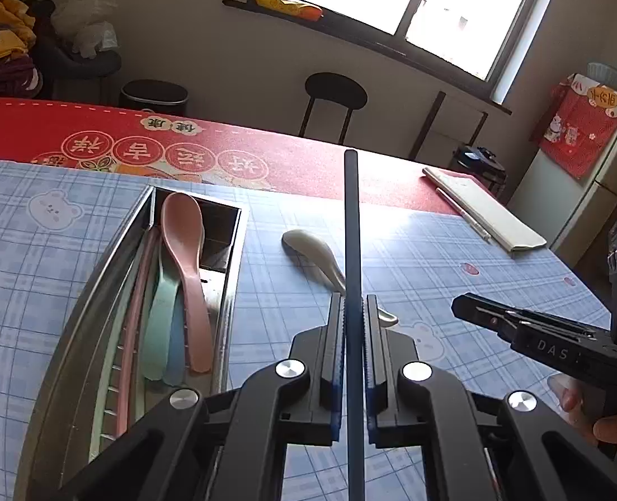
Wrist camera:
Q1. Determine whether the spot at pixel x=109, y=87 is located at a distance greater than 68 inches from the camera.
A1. No.

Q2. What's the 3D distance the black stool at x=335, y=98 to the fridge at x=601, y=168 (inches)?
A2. 55.2 inches.

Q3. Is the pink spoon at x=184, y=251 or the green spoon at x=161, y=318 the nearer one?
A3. The green spoon.

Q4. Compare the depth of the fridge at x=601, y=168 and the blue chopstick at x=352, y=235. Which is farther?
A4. The fridge.

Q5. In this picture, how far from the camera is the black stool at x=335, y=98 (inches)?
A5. 47.2 inches.

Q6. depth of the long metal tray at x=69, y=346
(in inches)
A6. 5.8 inches.

